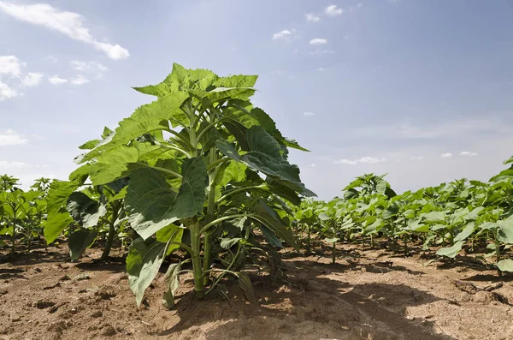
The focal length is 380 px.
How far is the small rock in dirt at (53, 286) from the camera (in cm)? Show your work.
Endpoints: (42, 289), (60, 283)
Physical size ~ 16.8 cm
Apparent size = sqrt((60 - 42)**2 + (289 - 283)**2) = 19 px
Distance = focal length * physical size / apparent size = 380 * 16.8 / 19 = 336.0 cm
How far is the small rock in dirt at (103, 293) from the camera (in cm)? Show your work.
Endpoints: (94, 292), (116, 294)
Physical size ~ 16.9 cm
Apparent size = sqrt((116 - 94)**2 + (294 - 292)**2) = 22 px
Distance = focal length * physical size / apparent size = 380 * 16.9 / 22 = 291.9 cm
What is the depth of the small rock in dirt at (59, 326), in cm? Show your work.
Endpoints: (47, 330), (68, 324)
Physical size ~ 13.3 cm
Apparent size = sqrt((68 - 47)**2 + (330 - 324)**2) = 22 px
Distance = focal length * physical size / apparent size = 380 * 13.3 / 22 = 229.7 cm
